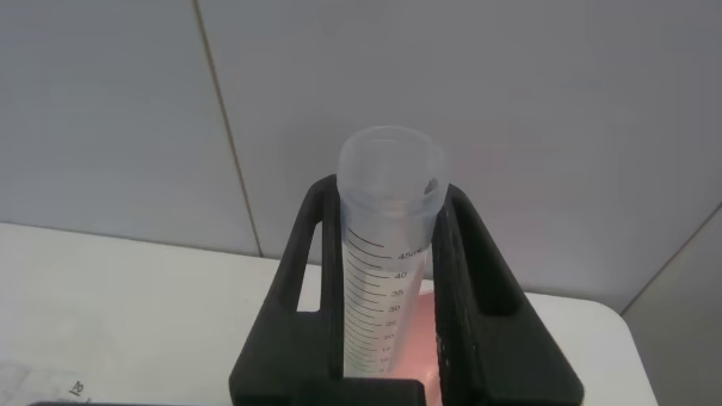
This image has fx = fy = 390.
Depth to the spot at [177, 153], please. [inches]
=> 13.8 in.
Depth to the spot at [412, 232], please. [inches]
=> 4.3 in.
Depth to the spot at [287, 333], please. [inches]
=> 2.9 in.
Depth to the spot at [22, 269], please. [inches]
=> 16.6 in.
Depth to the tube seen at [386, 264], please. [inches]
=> 4.7 in.
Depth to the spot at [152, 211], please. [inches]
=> 16.3 in.
